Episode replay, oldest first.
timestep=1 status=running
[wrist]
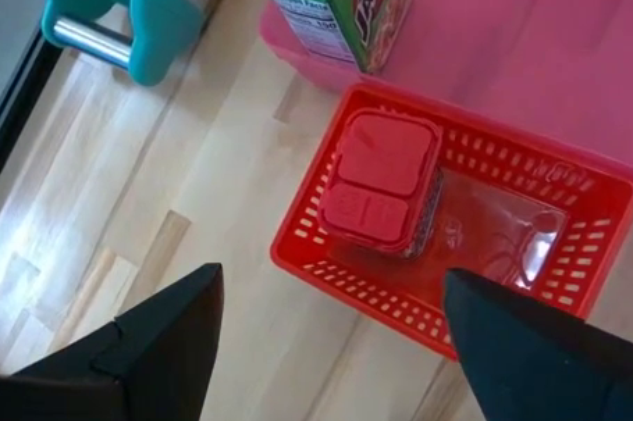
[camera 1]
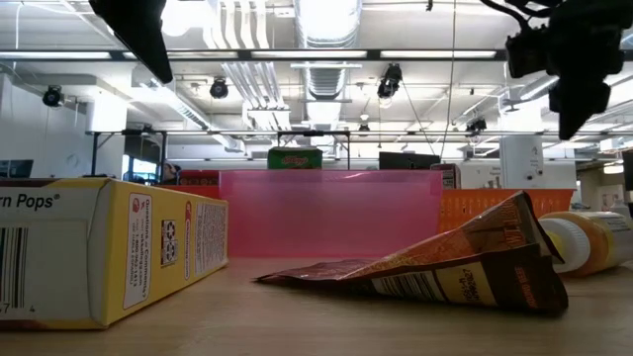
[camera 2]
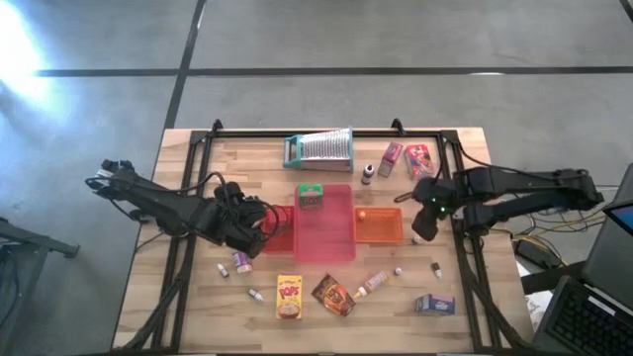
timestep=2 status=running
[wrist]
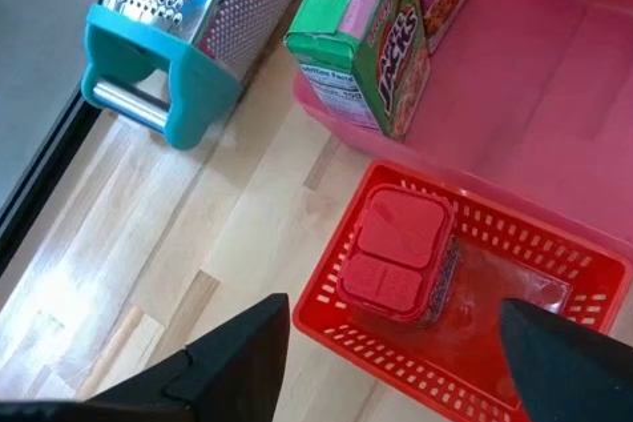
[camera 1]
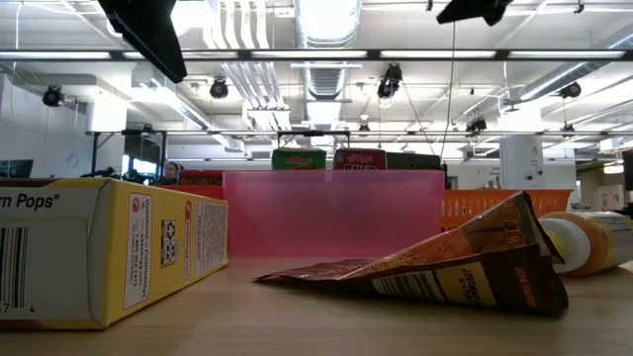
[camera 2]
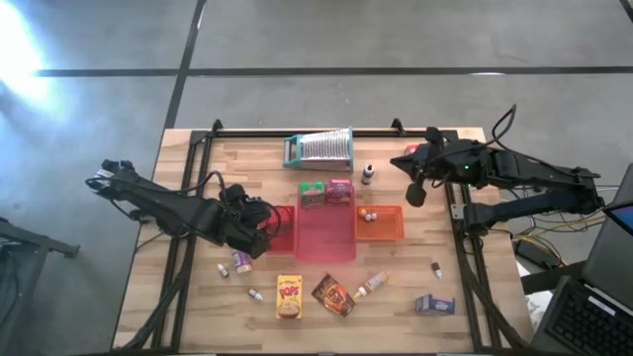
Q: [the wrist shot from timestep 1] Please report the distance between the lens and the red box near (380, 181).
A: About 21.2 cm.
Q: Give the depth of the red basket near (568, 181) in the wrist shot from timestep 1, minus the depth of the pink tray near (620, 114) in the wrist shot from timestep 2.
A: -5.8 cm.
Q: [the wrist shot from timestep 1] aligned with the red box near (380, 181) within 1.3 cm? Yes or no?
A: No.
